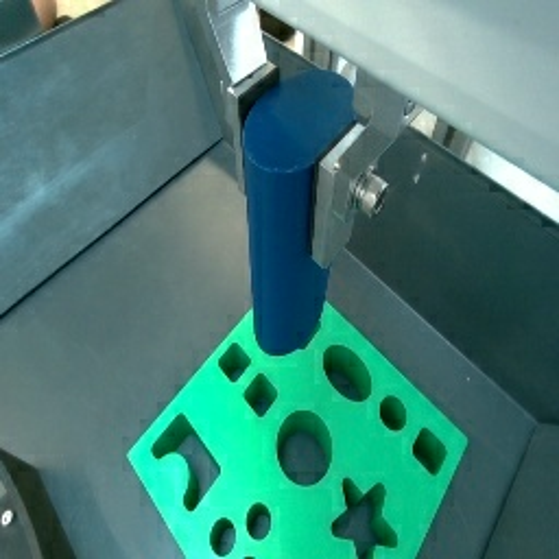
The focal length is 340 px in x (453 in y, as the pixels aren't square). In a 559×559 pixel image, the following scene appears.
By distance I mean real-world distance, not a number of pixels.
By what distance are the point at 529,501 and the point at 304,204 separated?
357mm

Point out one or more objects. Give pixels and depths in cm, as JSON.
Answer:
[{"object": "peg", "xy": [280, 241], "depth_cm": 12.7}]

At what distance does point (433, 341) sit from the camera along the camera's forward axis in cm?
42.6

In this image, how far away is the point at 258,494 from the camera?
304 millimetres

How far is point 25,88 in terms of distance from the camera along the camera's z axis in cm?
40.1

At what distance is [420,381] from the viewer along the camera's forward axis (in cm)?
40.3

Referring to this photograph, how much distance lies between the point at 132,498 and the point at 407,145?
41.1 centimetres

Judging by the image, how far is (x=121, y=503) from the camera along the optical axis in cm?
34.7

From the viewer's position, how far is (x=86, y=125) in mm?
454

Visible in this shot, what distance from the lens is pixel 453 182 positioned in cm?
35.8

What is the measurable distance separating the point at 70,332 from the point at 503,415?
0.53 metres

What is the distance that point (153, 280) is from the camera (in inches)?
18.46

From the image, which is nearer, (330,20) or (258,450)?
(330,20)

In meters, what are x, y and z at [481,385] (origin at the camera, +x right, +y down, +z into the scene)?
(0.246, 0.094, 0.399)

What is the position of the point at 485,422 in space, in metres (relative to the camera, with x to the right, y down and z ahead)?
(0.240, 0.121, 0.381)

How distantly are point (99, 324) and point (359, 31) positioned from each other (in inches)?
17.57

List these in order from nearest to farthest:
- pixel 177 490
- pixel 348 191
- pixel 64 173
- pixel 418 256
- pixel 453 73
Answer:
1. pixel 453 73
2. pixel 348 191
3. pixel 177 490
4. pixel 418 256
5. pixel 64 173

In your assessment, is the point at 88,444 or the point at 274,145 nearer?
the point at 274,145
